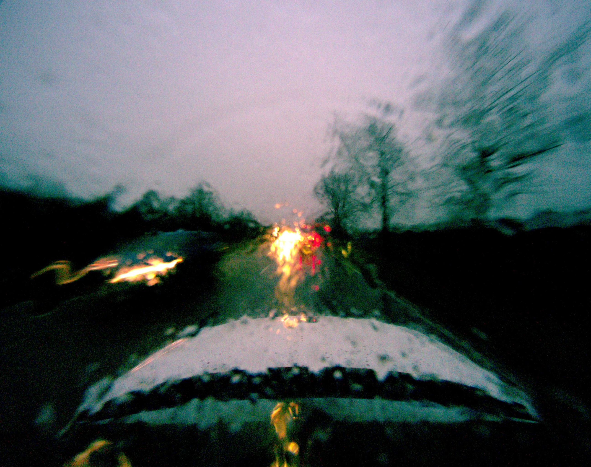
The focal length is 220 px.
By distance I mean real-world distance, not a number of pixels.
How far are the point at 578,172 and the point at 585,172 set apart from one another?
0.51 ft

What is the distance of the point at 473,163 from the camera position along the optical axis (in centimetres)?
776

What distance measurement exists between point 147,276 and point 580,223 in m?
9.84

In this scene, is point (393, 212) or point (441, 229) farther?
point (393, 212)

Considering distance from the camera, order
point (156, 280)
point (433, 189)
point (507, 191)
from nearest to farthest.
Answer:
point (156, 280) < point (507, 191) < point (433, 189)

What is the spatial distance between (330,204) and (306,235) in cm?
1302

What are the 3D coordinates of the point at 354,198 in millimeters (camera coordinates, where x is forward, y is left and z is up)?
(28707, -7118, 4247)

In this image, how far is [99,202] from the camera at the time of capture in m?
14.1

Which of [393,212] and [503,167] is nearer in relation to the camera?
[503,167]

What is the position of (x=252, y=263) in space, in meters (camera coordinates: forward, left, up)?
(11.43, 2.44, -1.60)

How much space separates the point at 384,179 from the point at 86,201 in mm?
16459

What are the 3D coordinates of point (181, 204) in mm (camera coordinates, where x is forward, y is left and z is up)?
(21631, 11530, 2670)

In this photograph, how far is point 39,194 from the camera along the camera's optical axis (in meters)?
10.2

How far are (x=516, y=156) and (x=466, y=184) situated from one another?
2.65 meters

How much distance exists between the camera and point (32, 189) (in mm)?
10109

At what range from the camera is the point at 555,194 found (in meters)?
5.60

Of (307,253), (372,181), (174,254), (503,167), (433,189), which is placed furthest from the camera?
(307,253)

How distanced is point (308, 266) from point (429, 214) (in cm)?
1000

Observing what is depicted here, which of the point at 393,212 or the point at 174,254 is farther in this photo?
the point at 393,212

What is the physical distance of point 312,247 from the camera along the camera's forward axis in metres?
18.6

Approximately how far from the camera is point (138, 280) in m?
5.31

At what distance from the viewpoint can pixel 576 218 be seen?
4872 millimetres

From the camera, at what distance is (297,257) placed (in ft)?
60.9
